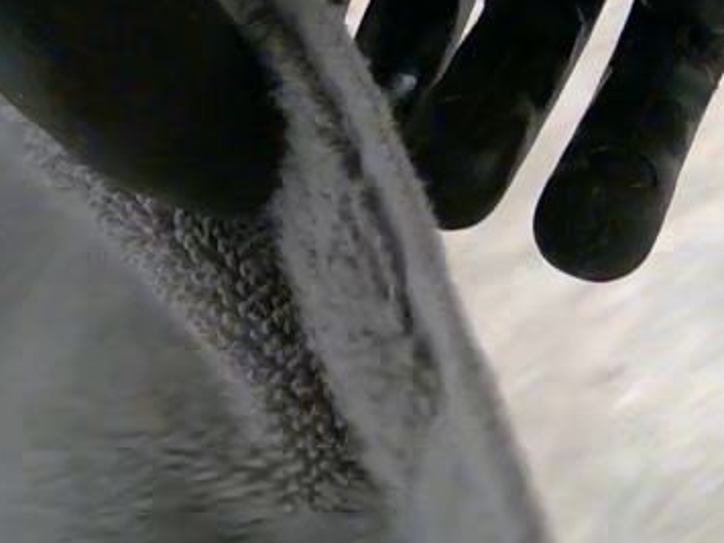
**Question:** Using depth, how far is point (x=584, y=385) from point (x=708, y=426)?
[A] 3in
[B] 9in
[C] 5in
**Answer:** [A]

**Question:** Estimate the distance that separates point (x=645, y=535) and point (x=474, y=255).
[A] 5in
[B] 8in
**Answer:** [B]

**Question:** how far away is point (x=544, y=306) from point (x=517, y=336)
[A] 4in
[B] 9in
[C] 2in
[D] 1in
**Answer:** [D]

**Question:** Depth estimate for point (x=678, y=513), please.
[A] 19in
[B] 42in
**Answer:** [A]

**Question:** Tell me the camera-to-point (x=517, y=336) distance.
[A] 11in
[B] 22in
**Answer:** [B]

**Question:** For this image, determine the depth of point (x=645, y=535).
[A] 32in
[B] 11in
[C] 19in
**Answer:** [C]

